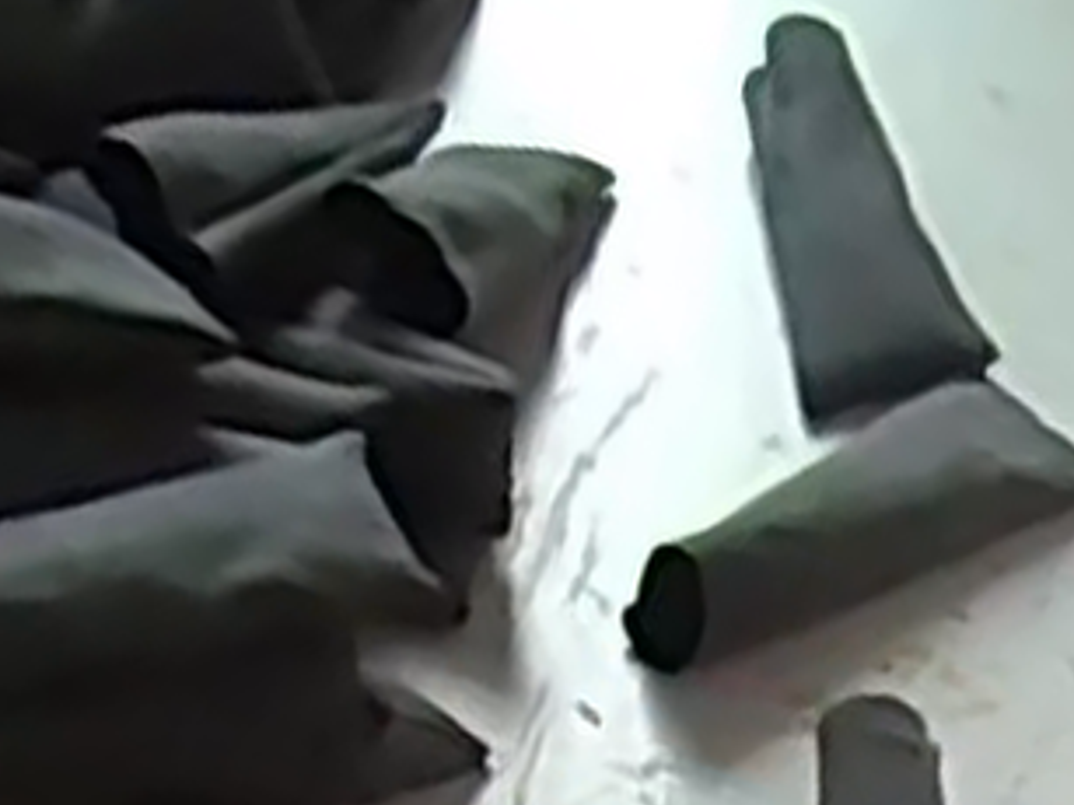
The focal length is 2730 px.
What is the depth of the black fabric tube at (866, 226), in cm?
62.5
